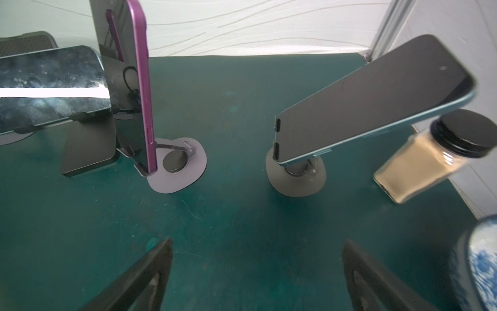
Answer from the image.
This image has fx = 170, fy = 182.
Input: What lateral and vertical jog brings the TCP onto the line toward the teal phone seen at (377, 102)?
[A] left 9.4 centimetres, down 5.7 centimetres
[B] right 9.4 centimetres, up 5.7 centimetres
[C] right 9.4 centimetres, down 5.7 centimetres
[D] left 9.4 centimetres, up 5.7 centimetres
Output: B
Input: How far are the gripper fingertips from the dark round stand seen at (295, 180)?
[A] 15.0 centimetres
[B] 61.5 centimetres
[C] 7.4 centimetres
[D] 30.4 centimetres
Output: A
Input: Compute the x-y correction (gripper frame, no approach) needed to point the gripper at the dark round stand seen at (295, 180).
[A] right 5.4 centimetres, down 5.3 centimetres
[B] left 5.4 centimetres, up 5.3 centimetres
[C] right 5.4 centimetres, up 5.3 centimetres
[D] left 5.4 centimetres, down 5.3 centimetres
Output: A
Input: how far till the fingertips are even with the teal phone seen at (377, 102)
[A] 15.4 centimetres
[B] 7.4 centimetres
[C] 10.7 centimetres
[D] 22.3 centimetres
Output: B
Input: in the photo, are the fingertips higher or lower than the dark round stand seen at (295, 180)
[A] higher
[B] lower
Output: B
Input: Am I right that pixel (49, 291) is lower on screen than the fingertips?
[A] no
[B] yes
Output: B
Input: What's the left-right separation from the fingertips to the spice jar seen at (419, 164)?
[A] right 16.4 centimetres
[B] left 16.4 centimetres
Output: A
